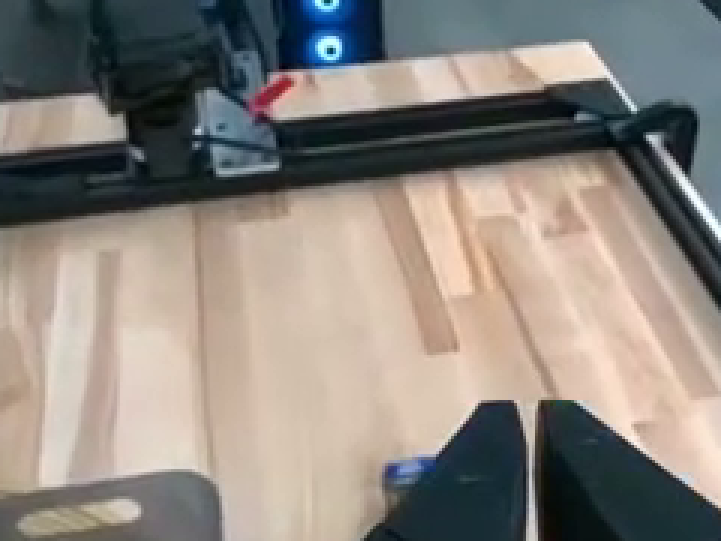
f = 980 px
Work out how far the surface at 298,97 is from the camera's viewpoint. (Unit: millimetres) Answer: 879 millimetres
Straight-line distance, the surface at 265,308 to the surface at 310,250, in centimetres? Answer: 6.6 centimetres
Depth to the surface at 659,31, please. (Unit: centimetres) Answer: 276.2 centimetres
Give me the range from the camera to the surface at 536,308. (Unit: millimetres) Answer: 670 millimetres
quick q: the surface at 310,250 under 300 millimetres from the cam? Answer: no
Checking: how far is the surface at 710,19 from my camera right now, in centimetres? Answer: 281.9 centimetres
